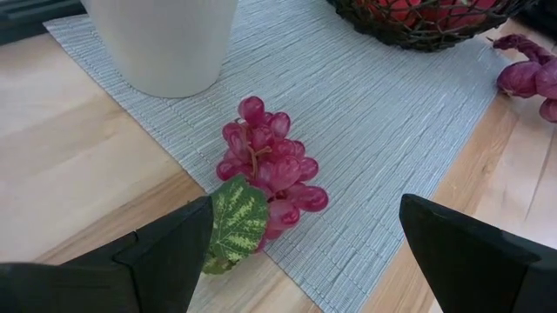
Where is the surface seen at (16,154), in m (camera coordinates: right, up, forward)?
(-0.188, 0.004, 0.197)

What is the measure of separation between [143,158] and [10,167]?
83 mm

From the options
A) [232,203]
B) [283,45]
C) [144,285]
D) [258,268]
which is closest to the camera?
[144,285]

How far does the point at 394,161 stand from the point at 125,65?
0.832 ft

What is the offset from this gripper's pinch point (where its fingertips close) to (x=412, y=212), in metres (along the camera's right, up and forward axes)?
(0.036, 0.000, -0.012)

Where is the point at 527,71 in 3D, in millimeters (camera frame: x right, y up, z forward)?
(303, 108, 343)

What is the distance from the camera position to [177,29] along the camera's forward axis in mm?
190

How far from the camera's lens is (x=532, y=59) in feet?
1.16

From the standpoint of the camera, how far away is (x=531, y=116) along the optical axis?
37.4 cm

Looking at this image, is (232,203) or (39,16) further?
(39,16)

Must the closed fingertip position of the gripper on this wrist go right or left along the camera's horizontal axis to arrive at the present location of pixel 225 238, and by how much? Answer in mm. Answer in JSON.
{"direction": "left", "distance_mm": 40}

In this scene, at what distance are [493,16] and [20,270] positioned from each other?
40.5 centimetres

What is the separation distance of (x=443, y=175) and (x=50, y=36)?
400 mm

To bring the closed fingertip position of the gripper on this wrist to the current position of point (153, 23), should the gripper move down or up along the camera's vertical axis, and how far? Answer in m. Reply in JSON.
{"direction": "up", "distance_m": 0.108}

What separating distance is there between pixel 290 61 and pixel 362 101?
0.09 meters

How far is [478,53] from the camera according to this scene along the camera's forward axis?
43.2 cm

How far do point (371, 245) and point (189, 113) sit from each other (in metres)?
0.19

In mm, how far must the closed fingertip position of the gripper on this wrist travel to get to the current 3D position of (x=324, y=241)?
117

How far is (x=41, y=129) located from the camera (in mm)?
211

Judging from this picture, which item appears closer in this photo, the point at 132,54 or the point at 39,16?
the point at 132,54

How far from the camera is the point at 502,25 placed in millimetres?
511

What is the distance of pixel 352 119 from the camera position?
11.46 inches

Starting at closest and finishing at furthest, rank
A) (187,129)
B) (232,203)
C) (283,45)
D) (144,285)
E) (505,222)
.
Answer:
(144,285) → (232,203) → (187,129) → (505,222) → (283,45)

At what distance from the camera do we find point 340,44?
14.02 inches

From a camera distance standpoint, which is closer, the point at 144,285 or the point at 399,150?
the point at 144,285

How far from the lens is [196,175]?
0.721 feet

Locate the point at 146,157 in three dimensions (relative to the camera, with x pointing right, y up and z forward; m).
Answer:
(-0.105, 0.001, 0.218)
